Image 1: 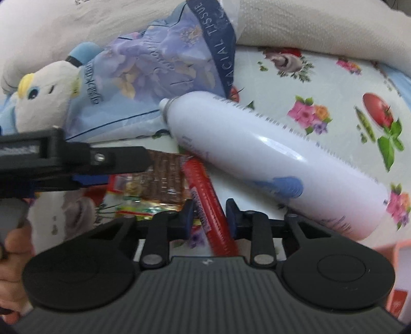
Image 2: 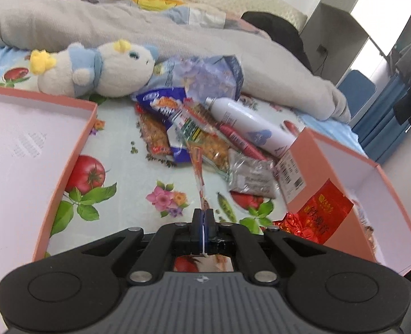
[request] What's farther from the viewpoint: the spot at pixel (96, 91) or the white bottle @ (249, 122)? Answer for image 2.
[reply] white bottle @ (249, 122)
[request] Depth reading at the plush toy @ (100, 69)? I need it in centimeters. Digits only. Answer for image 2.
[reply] 30.5
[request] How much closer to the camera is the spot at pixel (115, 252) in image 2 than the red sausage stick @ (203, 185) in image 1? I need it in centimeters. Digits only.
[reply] 7.7
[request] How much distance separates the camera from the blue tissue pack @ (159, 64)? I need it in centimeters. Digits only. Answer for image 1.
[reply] 17.4
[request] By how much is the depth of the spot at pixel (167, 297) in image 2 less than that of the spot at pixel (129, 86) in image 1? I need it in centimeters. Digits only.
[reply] 15.2
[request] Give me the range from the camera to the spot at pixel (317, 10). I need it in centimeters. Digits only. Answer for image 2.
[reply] 146.3
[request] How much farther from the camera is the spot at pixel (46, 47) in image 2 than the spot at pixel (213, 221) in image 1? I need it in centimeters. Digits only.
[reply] 25.1
